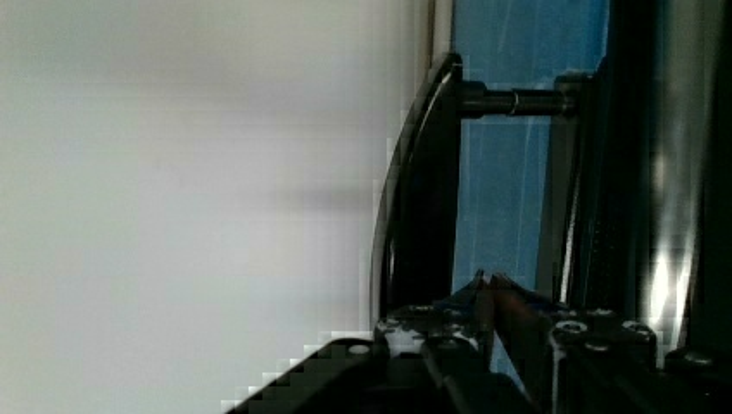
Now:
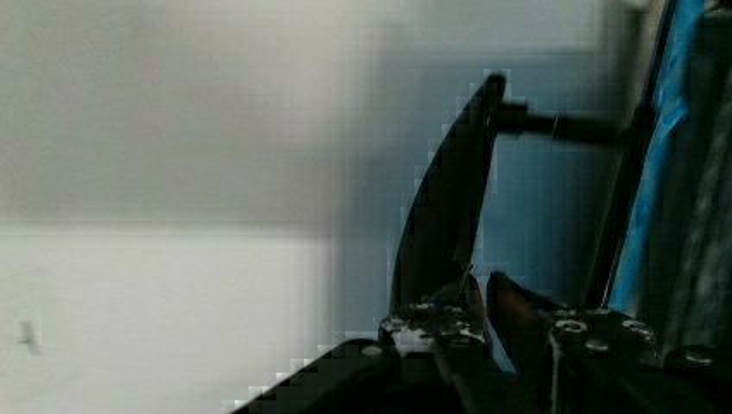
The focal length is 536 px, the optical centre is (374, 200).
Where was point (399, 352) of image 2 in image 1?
on the gripper
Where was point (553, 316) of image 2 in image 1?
on the gripper
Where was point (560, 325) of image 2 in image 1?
on the gripper
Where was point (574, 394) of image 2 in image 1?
on the gripper
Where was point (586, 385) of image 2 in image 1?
on the gripper
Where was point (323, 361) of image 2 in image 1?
on the gripper
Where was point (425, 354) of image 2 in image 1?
on the gripper
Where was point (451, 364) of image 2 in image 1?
on the gripper
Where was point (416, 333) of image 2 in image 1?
on the gripper
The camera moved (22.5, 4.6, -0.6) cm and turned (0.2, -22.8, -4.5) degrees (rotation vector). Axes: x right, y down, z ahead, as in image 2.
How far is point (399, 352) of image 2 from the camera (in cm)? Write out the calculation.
Match in image 1: it moves with the camera, so can't triangulate
Depth ≈ 11.2 cm
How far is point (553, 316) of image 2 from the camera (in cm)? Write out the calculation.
Match in image 1: it moves with the camera, so can't triangulate
Depth ≈ 13.5 cm
